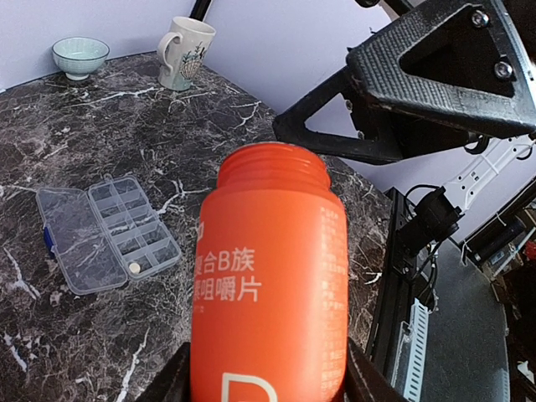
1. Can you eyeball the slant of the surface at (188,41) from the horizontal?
88°
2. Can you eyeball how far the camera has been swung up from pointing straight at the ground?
51°
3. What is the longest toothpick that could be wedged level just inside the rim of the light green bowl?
10 centimeters
